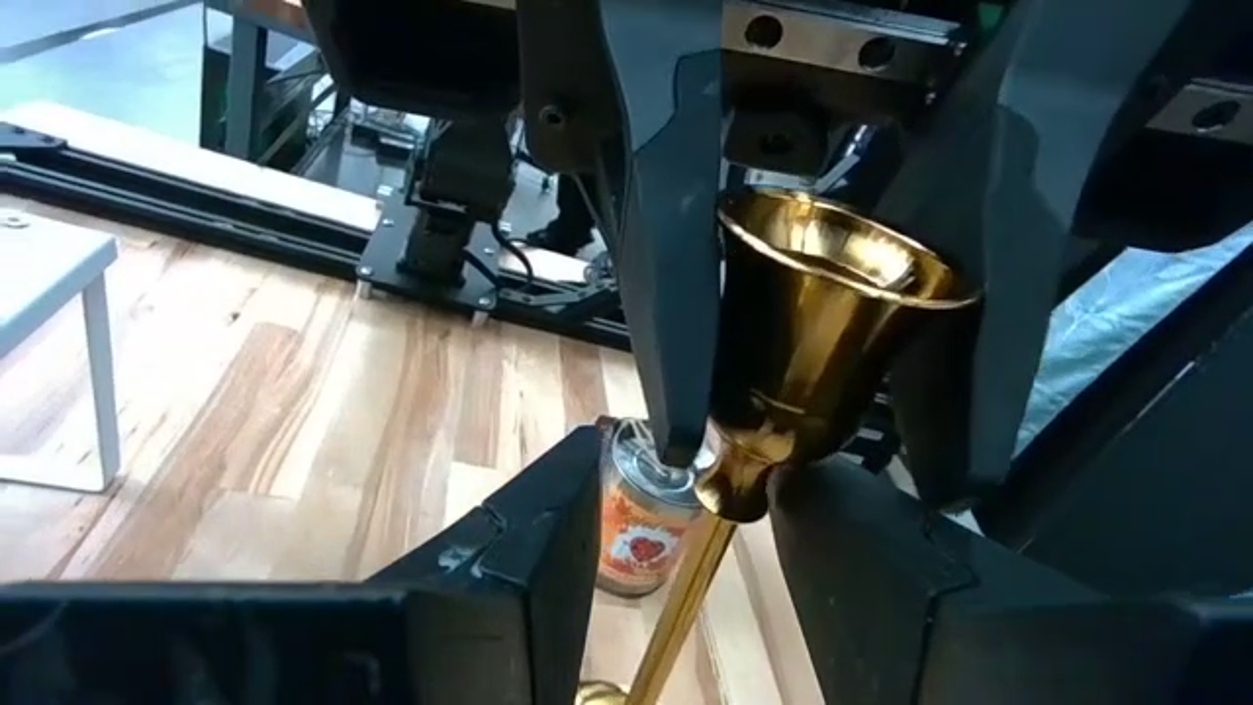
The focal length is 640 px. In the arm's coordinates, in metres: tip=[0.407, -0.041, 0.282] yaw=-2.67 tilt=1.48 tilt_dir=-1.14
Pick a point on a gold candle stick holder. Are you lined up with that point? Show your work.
Gold candle stick holder: pixel (842, 294)
Where the gripper would land, going straight down: (689, 468)
Error right in the picture ≈ -0.002 m
Error up in the picture ≈ -0.024 m (measured in the arm's xy plane; from this camera angle, the point appears above the landing spot)
Picture right, in the arm's axes = (cos(yaw), sin(yaw)) = (cos(-2.67), sin(-2.67)) = (-0.891, -0.454)
Picture up, in the arm's axes = (-sin(yaw), cos(yaw)) = (0.454, -0.891)
Move = error right * picture right + error up * picture up = -0.002 * (-0.891, -0.454) + (-0.024) * (0.454, -0.891) = (-0.009, 0.022) m
New position = tip + move = (0.407, -0.041) + (-0.009, 0.022) = (0.398, -0.019) m
Length of the move = sqrt((-0.009)^2 + 0.022^2) = 0.024 m
Lined up (within 0.02 m)? 0.024 >= 0.02, so no
